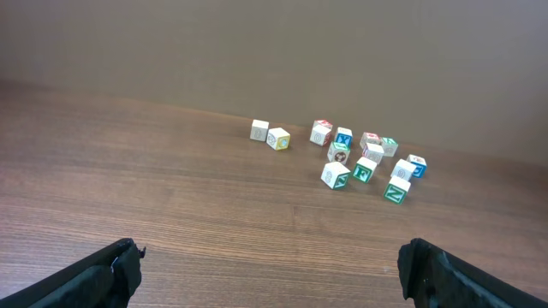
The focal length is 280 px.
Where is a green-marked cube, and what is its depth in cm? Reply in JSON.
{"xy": [398, 186], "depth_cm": 43.4}
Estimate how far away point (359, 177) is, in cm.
48.4
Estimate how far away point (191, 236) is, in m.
0.313
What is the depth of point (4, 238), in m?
0.268
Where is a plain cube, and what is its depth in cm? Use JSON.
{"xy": [336, 174], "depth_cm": 43.7}
